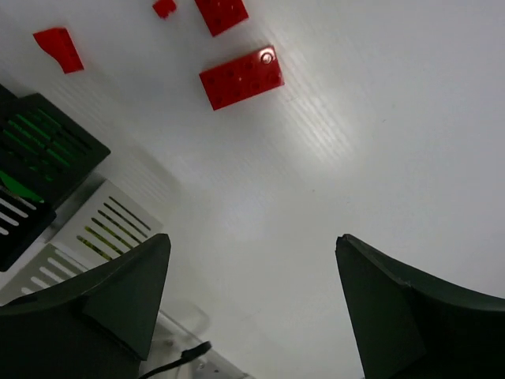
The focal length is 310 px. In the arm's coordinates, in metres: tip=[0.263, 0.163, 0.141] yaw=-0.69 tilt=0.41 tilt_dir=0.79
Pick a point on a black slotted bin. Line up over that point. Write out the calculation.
Black slotted bin: pixel (50, 154)
Where the gripper would land: (246, 143)
Offset right in the picture ≈ -0.144 m
Offset up in the picture ≈ 0.013 m, after correcting for the viewing angle (in raw pixels, the point is below the landing spot)
Picture right, in the arm's axes = (cos(yaw), sin(yaw)) = (cos(-0.69), sin(-0.69)) = (0.771, -0.637)
Picture up, in the arm's axes = (-sin(yaw), cos(yaw)) = (0.637, 0.771)
Move = offset right · picture right + offset up · picture up = -0.144 · (0.771, -0.637) + 0.013 · (0.637, 0.771) = (-0.103, 0.102) m
New position = tip + move = (0.263, 0.163) + (-0.103, 0.102) = (0.160, 0.265) m
Length of the move = √((-0.103)² + 0.102²) = 0.145 m
Lined up to begin with (within 0.02 m)? 0.145 ≥ 0.02, so no
